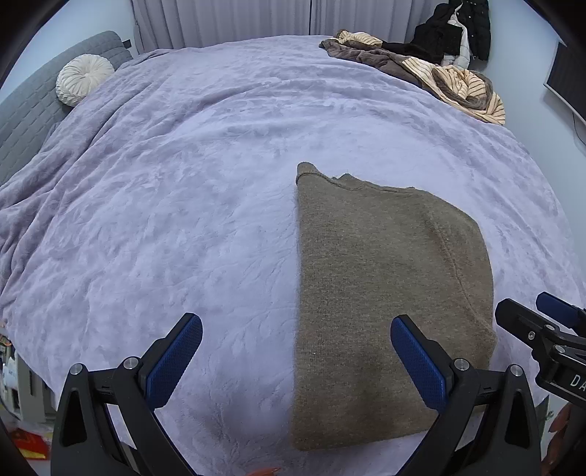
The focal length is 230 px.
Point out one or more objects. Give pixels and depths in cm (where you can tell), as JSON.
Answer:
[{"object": "round white cushion", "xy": [84, 79]}, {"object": "brown knitted sweater", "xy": [385, 293]}, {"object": "grey headboard", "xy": [29, 110]}, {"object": "lilac plush blanket", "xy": [183, 183], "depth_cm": 31.4}]

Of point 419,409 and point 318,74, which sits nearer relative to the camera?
point 419,409

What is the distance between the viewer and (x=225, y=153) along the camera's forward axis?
1.130 feet

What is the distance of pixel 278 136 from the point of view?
0.366m

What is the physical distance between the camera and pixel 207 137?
1.196 feet

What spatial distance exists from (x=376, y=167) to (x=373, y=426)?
33.4 centimetres

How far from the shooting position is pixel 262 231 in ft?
0.867

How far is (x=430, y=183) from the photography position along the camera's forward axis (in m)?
0.302

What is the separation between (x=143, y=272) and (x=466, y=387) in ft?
1.017

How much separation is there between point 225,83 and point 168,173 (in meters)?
0.409

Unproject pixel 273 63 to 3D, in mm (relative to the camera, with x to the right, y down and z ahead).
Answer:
(-74, -633, 573)

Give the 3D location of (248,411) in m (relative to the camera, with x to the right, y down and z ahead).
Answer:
(-0.041, 0.145, 0.162)

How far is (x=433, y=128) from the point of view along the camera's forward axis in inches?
14.59

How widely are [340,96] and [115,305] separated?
593 mm

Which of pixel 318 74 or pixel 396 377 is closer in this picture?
pixel 396 377

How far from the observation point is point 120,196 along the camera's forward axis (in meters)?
0.306

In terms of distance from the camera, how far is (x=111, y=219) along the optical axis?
28.2 centimetres

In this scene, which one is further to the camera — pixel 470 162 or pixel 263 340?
pixel 470 162
